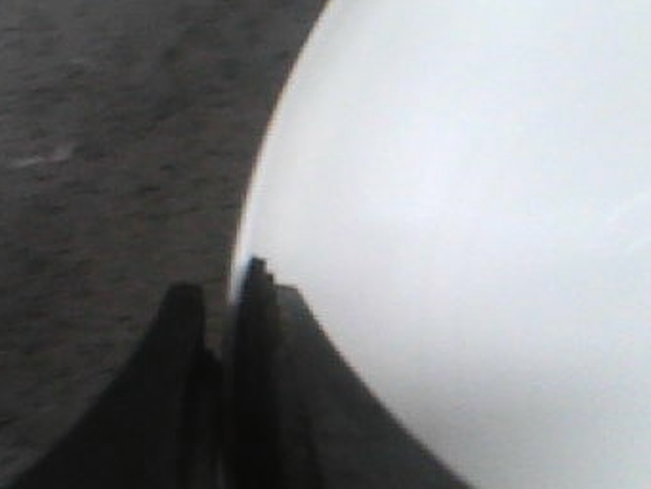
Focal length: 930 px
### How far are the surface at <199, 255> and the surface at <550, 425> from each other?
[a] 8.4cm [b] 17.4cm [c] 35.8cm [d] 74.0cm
[a] 8.4cm

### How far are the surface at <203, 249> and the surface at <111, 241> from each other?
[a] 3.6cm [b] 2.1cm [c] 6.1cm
[b] 2.1cm

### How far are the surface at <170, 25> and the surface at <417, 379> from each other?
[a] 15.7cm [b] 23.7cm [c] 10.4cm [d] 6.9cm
[c] 10.4cm

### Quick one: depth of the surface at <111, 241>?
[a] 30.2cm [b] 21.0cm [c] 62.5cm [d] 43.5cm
[b] 21.0cm

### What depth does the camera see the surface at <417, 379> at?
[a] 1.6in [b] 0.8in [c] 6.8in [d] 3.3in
[c] 6.8in

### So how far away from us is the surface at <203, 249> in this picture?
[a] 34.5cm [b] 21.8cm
[b] 21.8cm

